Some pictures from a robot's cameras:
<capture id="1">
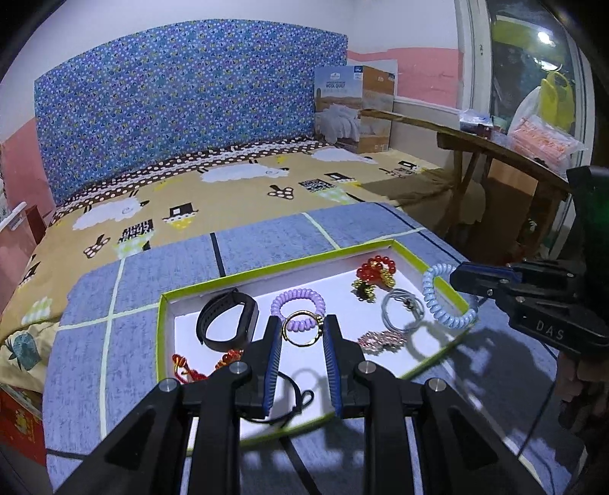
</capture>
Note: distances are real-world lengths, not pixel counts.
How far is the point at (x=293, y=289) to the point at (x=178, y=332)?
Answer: around 5.1 inches
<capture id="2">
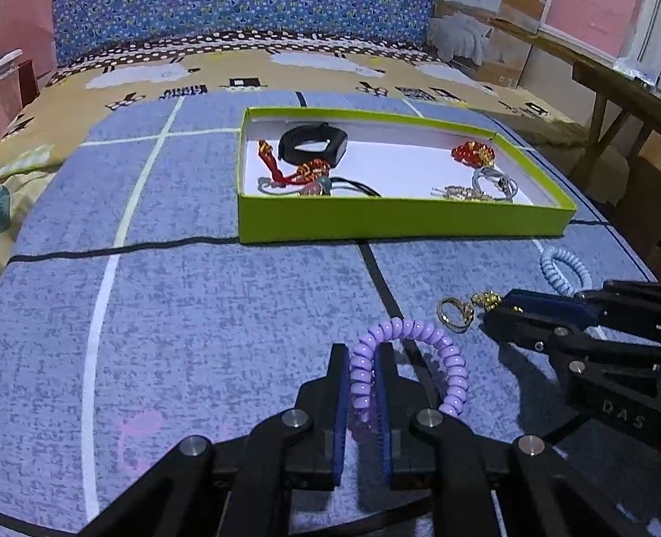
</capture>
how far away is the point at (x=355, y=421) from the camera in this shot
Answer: around 5.0 inches
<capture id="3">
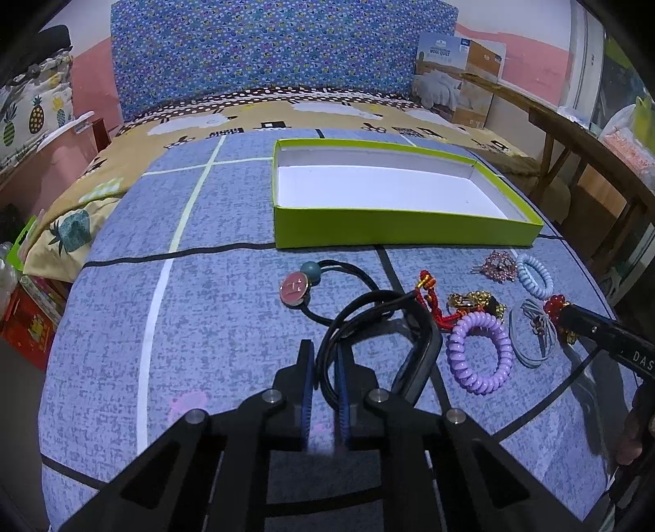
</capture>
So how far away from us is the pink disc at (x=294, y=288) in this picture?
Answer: around 5.8 inches
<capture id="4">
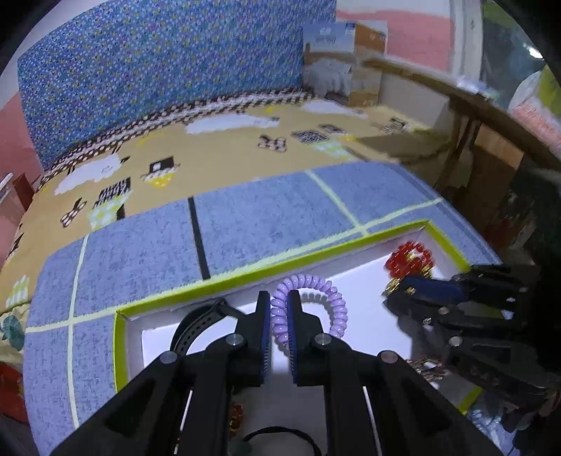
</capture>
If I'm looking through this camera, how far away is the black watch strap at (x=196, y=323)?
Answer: around 5.0 inches
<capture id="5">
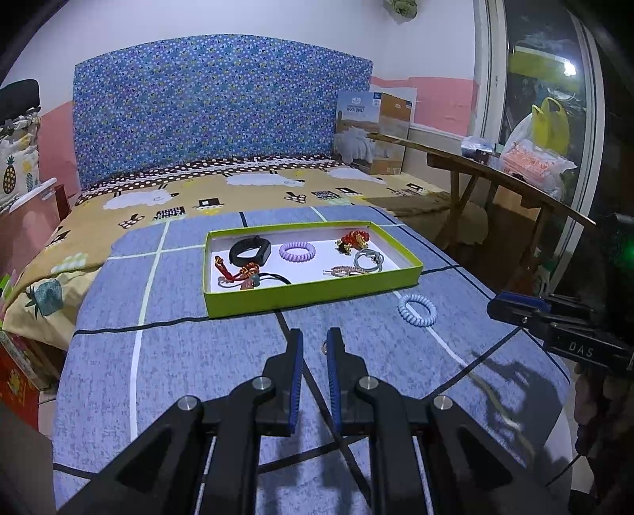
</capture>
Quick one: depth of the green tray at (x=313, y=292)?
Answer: around 10.4 inches
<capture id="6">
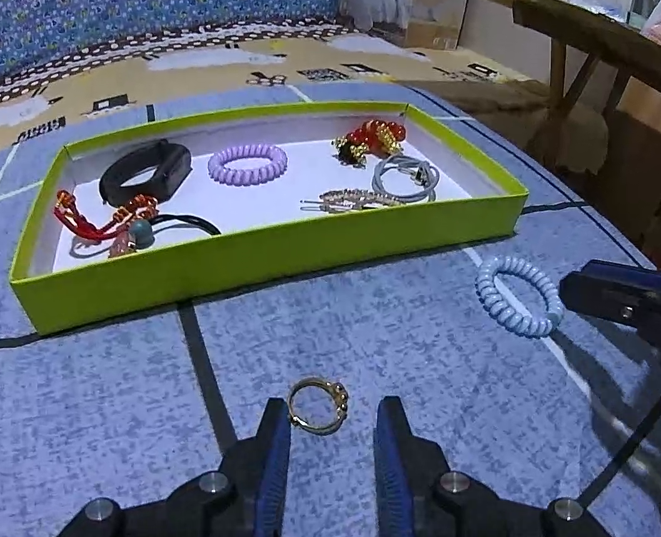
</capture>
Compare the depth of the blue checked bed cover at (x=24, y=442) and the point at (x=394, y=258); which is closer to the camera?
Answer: the blue checked bed cover at (x=24, y=442)
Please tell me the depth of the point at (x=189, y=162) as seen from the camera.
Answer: around 9.6 inches
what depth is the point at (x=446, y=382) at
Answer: around 5.8 inches
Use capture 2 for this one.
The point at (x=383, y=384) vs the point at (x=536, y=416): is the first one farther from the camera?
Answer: no
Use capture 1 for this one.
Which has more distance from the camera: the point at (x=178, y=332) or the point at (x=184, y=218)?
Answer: the point at (x=184, y=218)
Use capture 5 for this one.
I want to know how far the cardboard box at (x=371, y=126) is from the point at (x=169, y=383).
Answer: around 57.1 inches
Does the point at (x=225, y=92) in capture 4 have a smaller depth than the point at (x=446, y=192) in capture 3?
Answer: no
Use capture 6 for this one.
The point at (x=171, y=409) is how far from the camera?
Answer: around 4.9 inches
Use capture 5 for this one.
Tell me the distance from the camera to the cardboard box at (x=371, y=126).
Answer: around 46.8 inches
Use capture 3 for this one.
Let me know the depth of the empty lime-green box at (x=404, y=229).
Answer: around 6.9 inches
